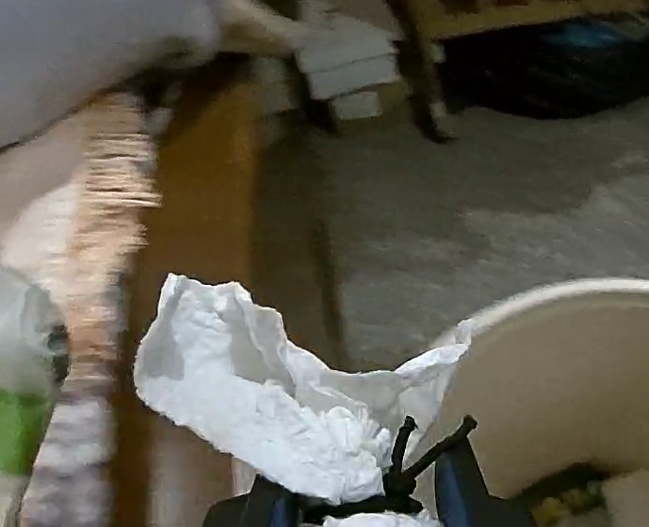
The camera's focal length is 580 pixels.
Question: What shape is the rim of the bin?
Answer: Round

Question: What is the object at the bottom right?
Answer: A cream-coloured bin

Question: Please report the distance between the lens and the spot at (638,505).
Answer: Approx. 372 millimeters.

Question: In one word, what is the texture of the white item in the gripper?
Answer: Crumpled

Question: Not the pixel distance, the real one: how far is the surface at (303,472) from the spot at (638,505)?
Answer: Approx. 400 millimeters.

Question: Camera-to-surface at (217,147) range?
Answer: Approx. 358 millimeters.

